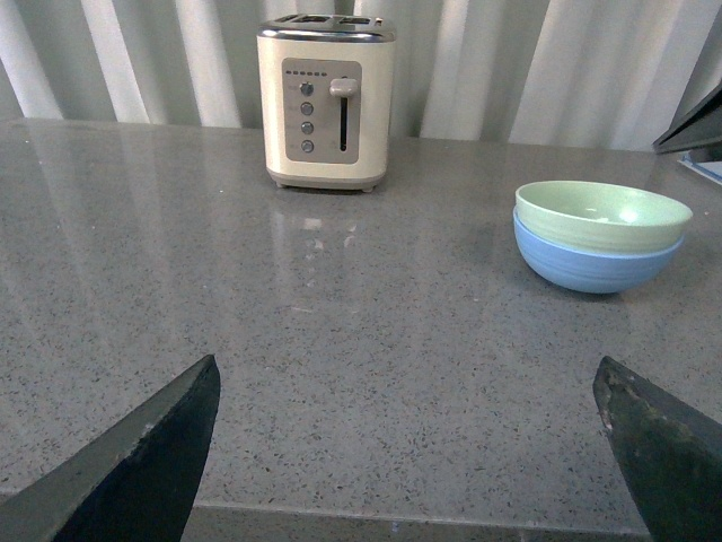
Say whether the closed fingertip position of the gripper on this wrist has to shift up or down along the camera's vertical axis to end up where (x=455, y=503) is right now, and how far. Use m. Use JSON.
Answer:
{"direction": "down", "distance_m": 0.092}

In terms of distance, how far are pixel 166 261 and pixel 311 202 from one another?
19.1cm

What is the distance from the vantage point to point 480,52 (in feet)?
2.340

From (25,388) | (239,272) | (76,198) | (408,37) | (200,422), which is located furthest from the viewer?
(408,37)

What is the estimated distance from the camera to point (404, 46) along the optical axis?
728mm

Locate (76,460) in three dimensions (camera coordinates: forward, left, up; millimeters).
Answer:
(68, 43, -28)

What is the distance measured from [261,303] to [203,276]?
0.229ft

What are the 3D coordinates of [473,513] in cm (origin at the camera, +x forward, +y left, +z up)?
(22.0, -5.6, -11.6)

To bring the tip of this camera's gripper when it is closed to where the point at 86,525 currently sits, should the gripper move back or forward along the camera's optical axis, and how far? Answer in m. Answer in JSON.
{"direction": "back", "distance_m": 0.043}

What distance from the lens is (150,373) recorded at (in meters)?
0.293

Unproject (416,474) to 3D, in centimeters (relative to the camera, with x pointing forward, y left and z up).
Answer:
(23.7, -3.0, -10.4)

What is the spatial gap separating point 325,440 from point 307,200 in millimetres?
351

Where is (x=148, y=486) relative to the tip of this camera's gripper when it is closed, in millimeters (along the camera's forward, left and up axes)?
(-29, 43, -12)

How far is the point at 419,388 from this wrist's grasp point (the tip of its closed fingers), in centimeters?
19.6

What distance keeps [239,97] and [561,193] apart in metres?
0.582

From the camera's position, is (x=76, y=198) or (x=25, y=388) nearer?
(x=25, y=388)

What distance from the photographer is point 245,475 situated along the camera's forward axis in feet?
0.768

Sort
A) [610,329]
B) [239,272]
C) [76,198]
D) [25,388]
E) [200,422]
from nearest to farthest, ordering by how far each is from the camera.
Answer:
[200,422] < [25,388] < [610,329] < [239,272] < [76,198]

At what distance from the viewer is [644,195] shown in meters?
0.393

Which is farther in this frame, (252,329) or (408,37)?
(408,37)

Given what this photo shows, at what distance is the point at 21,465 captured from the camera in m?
0.235

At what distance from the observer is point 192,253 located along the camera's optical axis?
1.406 ft

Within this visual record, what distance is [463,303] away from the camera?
372 millimetres

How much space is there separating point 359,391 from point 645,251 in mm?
234

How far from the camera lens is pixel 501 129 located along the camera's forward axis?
2.613 feet

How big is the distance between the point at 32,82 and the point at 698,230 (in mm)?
1032

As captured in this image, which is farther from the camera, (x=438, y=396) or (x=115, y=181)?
(x=115, y=181)
